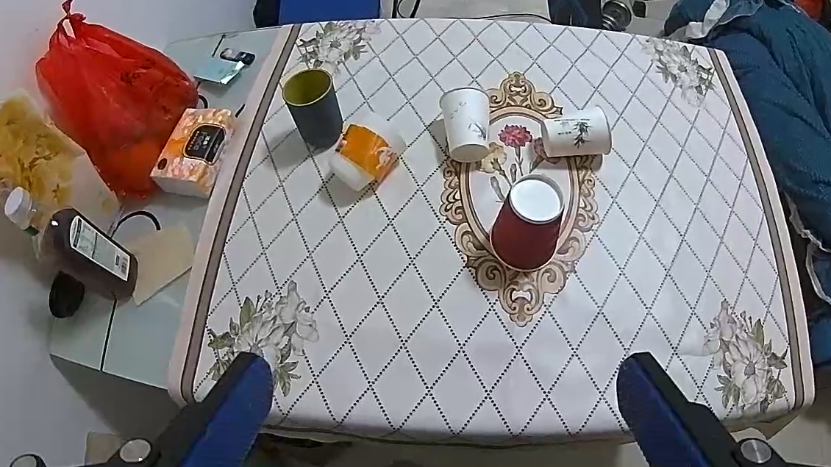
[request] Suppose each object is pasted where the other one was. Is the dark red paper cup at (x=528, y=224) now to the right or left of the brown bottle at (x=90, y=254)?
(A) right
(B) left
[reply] (B)
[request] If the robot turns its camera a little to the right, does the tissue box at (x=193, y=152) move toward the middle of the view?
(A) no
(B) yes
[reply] (A)
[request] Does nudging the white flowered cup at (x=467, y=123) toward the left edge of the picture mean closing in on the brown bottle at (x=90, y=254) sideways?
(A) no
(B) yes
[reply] (B)
